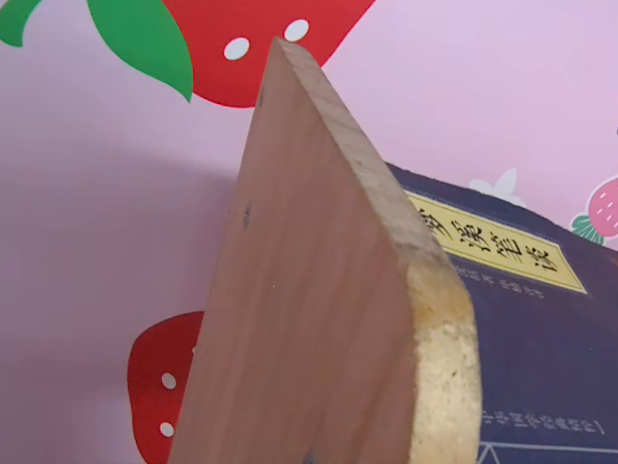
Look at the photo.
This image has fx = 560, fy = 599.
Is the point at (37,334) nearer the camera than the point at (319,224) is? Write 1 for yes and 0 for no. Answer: 0
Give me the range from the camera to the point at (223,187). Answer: ~41.0 centimetres
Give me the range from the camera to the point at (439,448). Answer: ~9.2 centimetres
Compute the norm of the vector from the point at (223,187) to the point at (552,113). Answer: ~25.4 centimetres
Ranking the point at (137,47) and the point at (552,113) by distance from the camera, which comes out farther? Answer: the point at (552,113)
